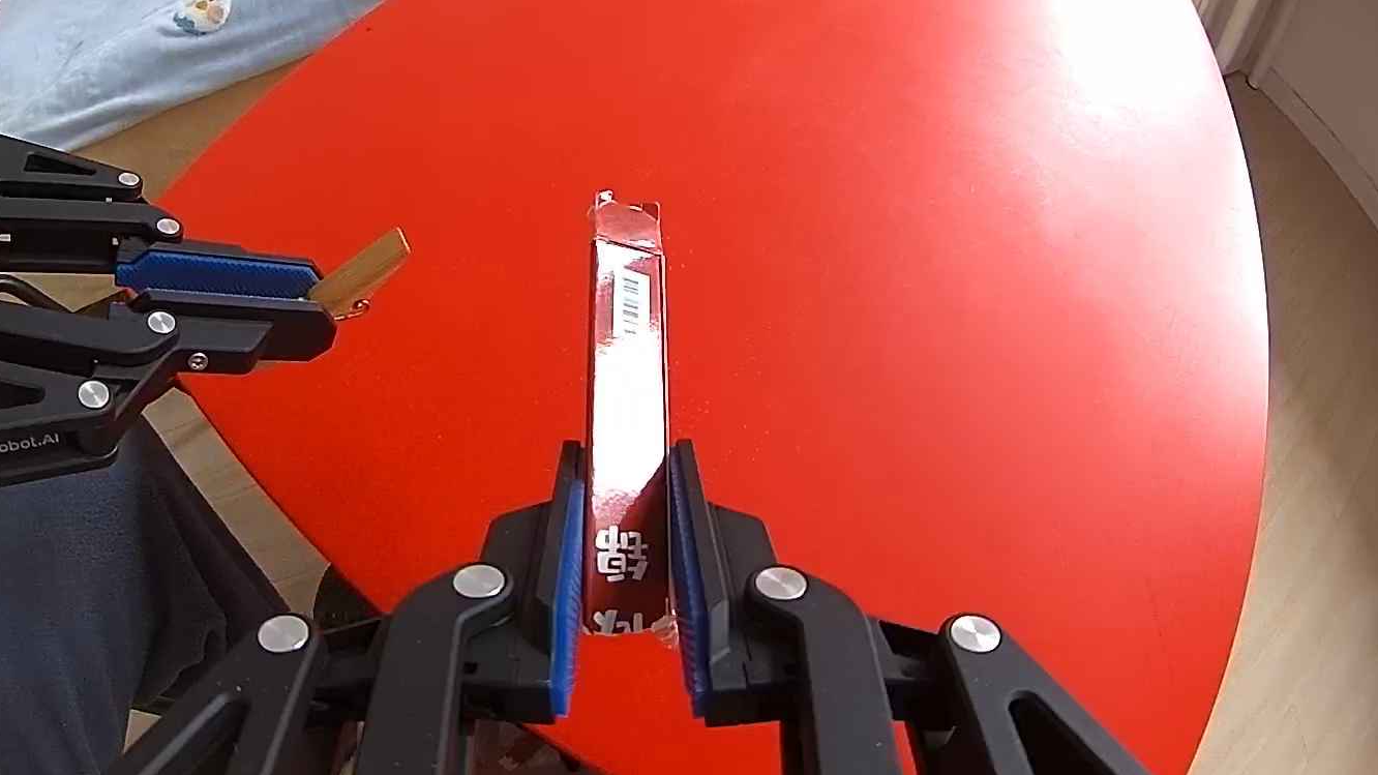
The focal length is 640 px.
Prompt: So which is further, the long red snack wrapper @ 627,349 or the table @ 880,173?
Response: The table.

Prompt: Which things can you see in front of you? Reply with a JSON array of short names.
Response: ["red table", "long shiny package with a barcode", "black gripper with blue pads", "second black gripper with blue pads", "small tan strip", "light blue cloth", "floor", "dark trouser leg"]

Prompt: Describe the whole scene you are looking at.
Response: A long, shiny package with a barcode lies on a glossy red table with curved edges, between the blue-padded jaws of a black gripper. Another black gripper on the left holds a small tan strip. Light blue cloth is visible at the top left, and someone's dark-clothed leg is at the lower left.

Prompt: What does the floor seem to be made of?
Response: It seems to be made of wood or a wood-look material.

